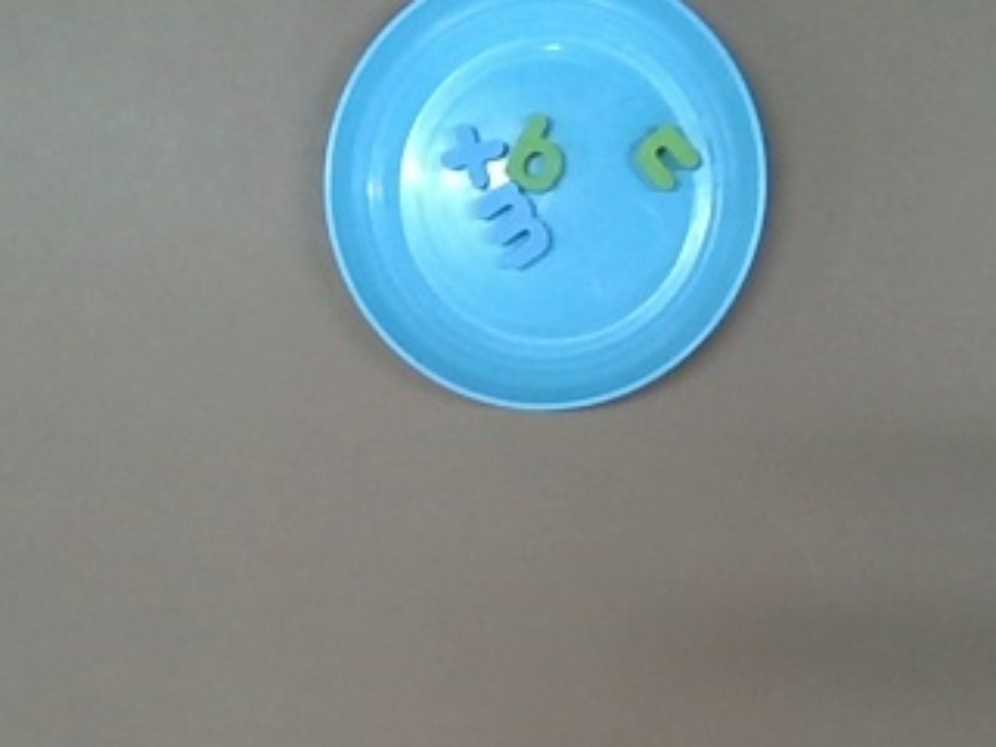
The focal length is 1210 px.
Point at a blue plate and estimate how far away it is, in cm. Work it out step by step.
Position in the image: (547, 141)
Edges: (327, 182), (764, 182)
Apparent span = 764 − 327 = 437 px
Real span ≈ 19.9 cm
Distance = focal length × real span ÷ apparent span = 1210 × 19.9 ÷ 437 = 55.1 cm
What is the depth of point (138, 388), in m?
0.592
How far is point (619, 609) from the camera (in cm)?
59.9
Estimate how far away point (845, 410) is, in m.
0.575
